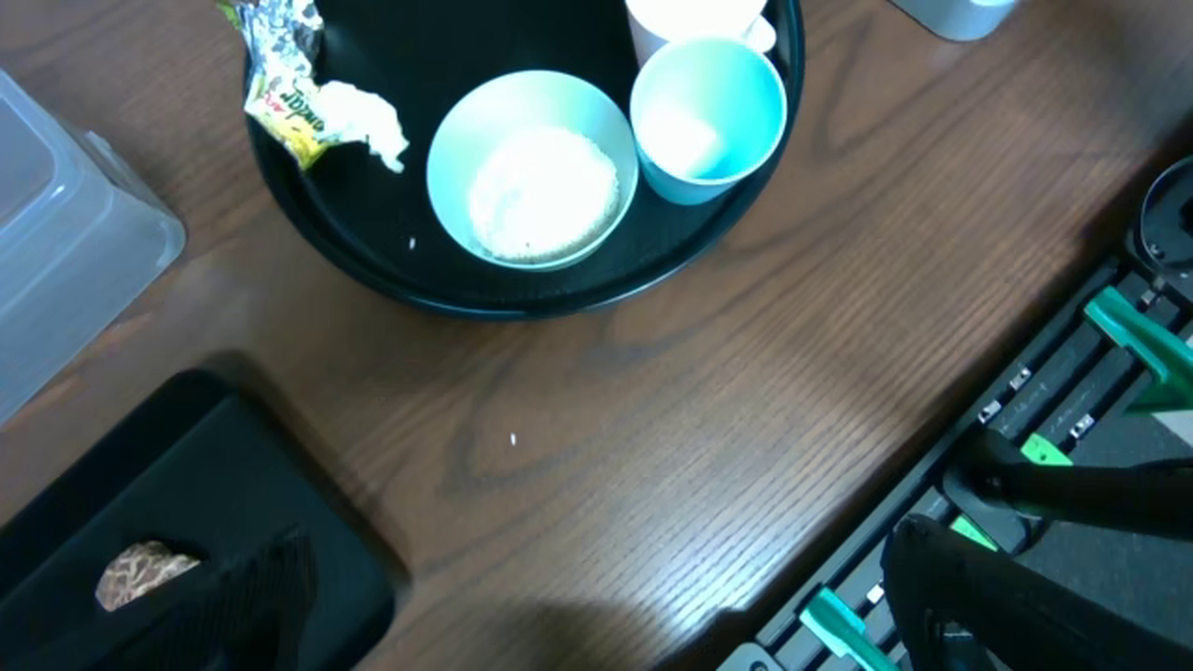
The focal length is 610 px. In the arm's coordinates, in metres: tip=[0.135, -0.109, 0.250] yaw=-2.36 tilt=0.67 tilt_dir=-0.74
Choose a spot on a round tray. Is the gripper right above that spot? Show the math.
Round tray: pixel (416, 53)
Spot straight below the gripper: (613, 490)
Offset right in the picture ≈ -0.135 m
Offset up in the picture ≈ 0.285 m
Picture right, in the arm's axes = (cos(yaw), sin(yaw)) = (cos(-2.36), sin(-2.36)) = (-0.710, -0.704)
Picture up, in the arm's axes = (-sin(yaw), cos(yaw)) = (0.704, -0.710)
Move = offset right * picture right + offset up * picture up = -0.135 * (-0.710, -0.704) + 0.285 * (0.704, -0.710) = (0.296, -0.107) m
Target = tip + move = (0.135, -0.109) + (0.296, -0.107) = (0.431, -0.216) m
Length of the move = sqrt(0.296^2 + (-0.107)^2) = 0.315 m
Lined up (within 0.02 m)? 0.315 >= 0.02, so no
